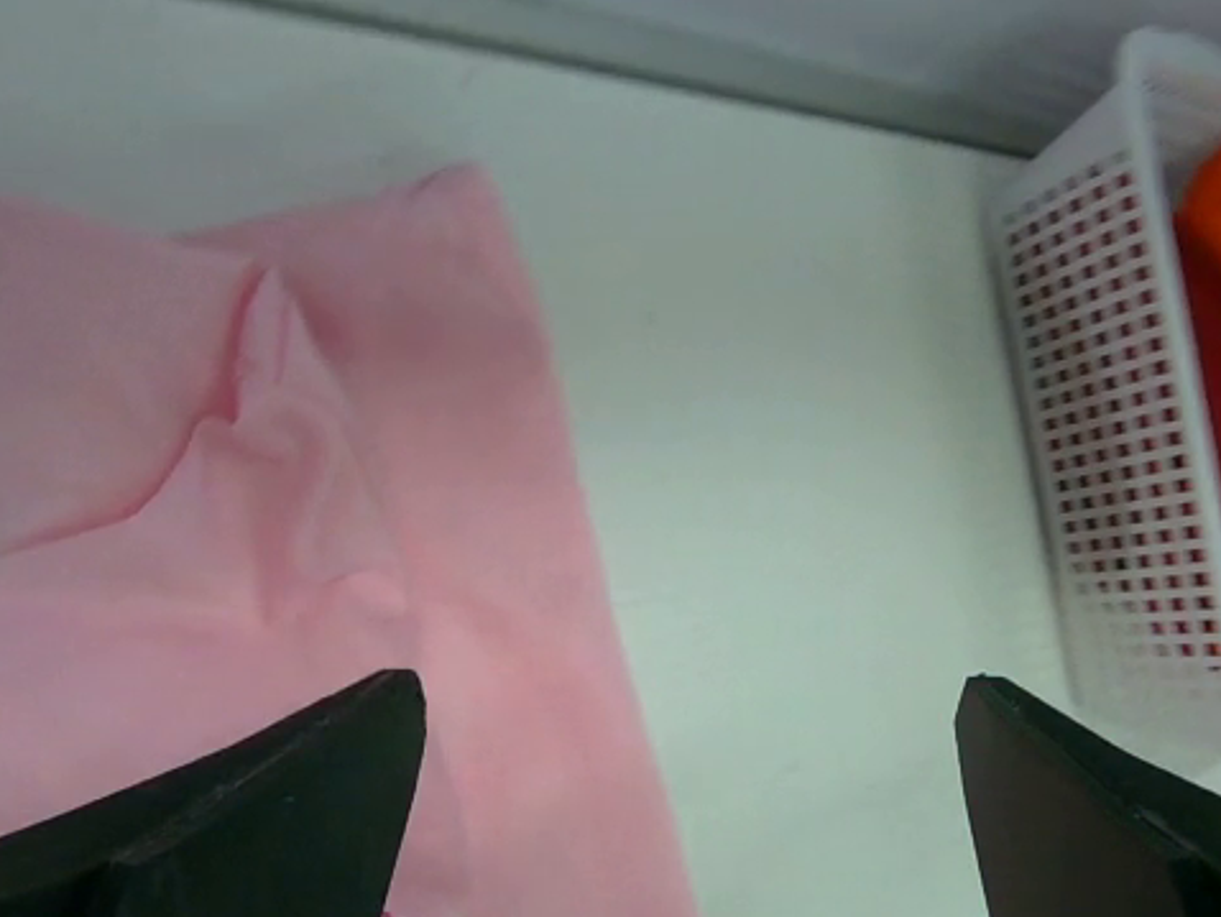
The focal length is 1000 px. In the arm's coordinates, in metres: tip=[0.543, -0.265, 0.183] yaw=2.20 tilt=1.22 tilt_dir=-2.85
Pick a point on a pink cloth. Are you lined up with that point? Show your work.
Pink cloth: at (269, 463)
Going straight down, the gripper lands at: (310, 730)
Gap right in the image ≈ -0.017 m
Gap up in the image ≈ 0.070 m
Image right, in the arm's axes = (cos(yaw), sin(yaw)) = (cos(2.20), sin(2.20)) = (-0.589, 0.808)
Image up, in the arm's axes = (-sin(yaw), cos(yaw)) = (-0.808, -0.589)
Move = gap right · image right + gap up · image up = -0.017 · (-0.589, 0.808) + 0.070 · (-0.808, -0.589) = (-0.047, -0.055) m
Goal = tip + move = (0.543, -0.265) + (-0.047, -0.055) = (0.496, -0.320) m
Distance to move = √((-0.047)² + (-0.055)²) = 0.072 m
Lined up (within 0.02 m)? 0.072 ≥ 0.02, so no
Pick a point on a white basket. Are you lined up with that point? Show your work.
White basket: at (1173, 685)
Going straight down, the gripper lands at: (310, 730)
Gap right in the image ≈ 0.367 m
Gap up in the image ≈ 0.032 m
Image right, in the arm's axes = (cos(yaw), sin(yaw)) = (cos(2.20), sin(2.20)) = (-0.589, 0.808)
Image up, in the arm's axes = (-sin(yaw), cos(yaw)) = (-0.808, -0.589)
Move = gap right · image right + gap up · image up = 0.367 · (-0.589, 0.808) + 0.032 · (-0.808, -0.589) = (-0.242, 0.278) m
Goal = tip + move = (0.543, -0.265) + (-0.242, 0.278) = (0.301, 0.013) m
Distance to move = √((-0.242)² + 0.278²) = 0.369 m
Lined up (within 0.02 m)? 0.369 ≥ 0.02, so no
